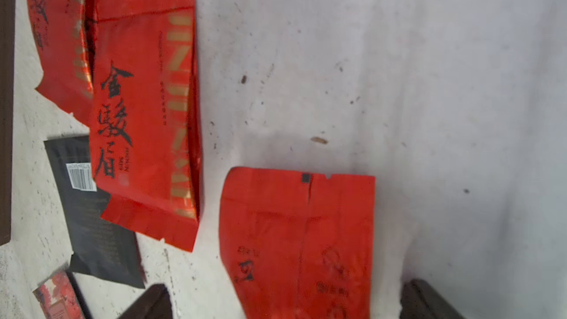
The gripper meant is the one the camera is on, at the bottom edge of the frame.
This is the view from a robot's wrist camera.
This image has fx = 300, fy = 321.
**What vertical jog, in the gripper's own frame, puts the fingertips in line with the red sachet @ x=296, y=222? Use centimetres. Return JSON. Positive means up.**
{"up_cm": 2}

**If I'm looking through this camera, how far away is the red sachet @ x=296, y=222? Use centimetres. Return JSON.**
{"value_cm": 9}

